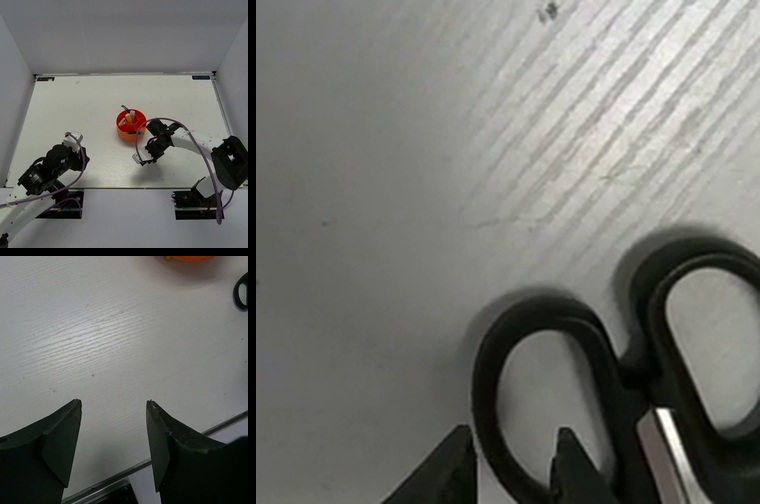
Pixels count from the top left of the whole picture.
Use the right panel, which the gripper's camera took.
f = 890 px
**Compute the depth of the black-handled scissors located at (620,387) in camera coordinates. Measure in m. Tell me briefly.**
0.163 meters.

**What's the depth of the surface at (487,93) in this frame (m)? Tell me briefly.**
The surface at (487,93) sits about 0.151 meters away.

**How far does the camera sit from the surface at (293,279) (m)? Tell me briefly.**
Roughly 0.156 meters from the viewpoint.

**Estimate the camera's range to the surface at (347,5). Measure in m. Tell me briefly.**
About 0.145 meters.

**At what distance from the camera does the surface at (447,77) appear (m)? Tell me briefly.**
It's about 0.150 meters away.

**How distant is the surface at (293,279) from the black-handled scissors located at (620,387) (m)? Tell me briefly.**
About 0.062 meters apart.

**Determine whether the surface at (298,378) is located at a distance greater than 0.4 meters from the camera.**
no

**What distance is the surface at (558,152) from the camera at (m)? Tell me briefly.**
I'd estimate 0.155 meters.

